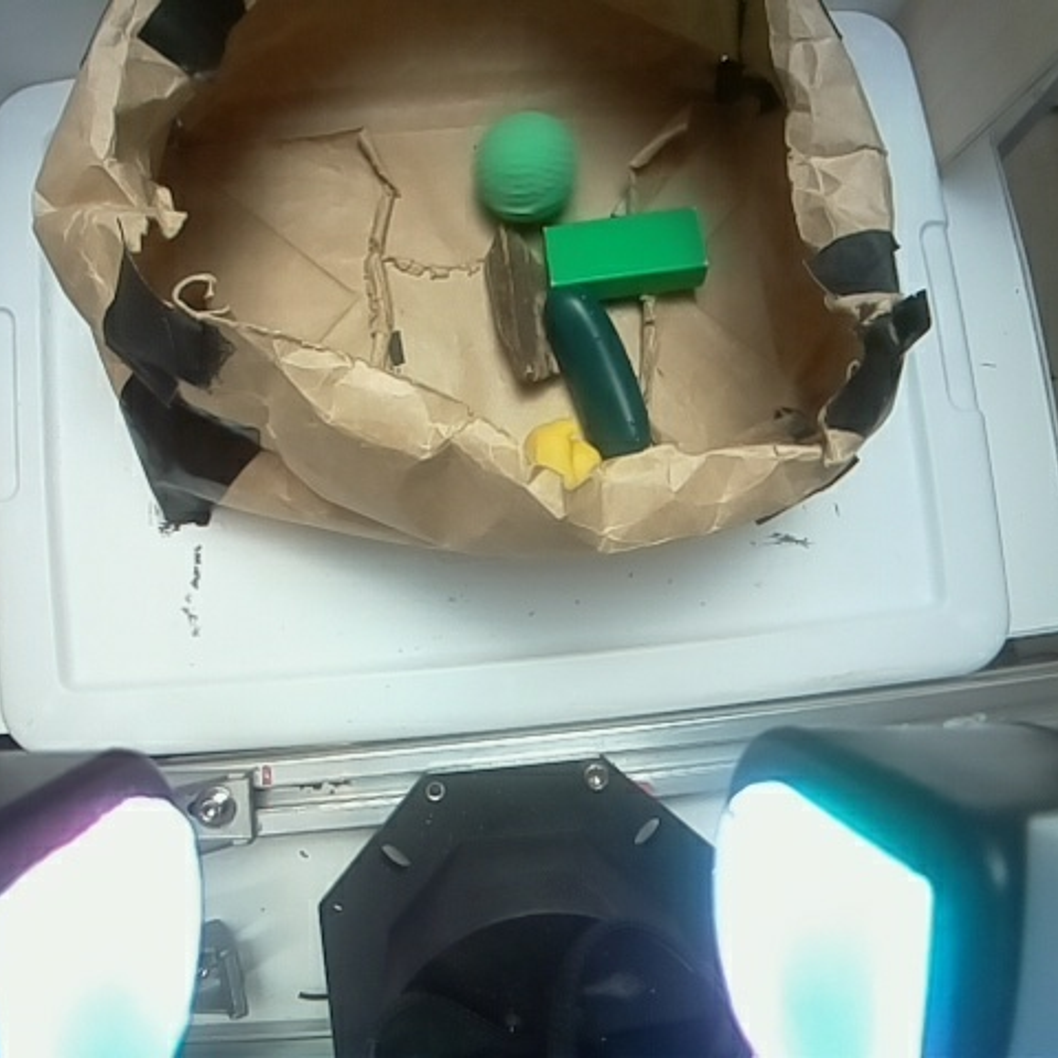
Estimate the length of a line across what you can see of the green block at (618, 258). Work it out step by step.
True span ≈ 6.1 cm
Opposite edges: (548, 268), (705, 246)
Span in the image = √((705 − 548)² + (268 − 246)²) = 159 px
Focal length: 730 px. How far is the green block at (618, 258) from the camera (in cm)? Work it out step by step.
Distance = focal length × true span / span in the image = 730 × 6.1 / 159 = 28.0 cm
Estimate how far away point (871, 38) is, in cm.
29.0
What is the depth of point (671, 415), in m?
0.28
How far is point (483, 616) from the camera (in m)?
0.28
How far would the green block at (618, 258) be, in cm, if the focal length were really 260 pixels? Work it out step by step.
Distance = focal length × true span / span in the image = 260 × 6.1 / 159 = 10.0 cm
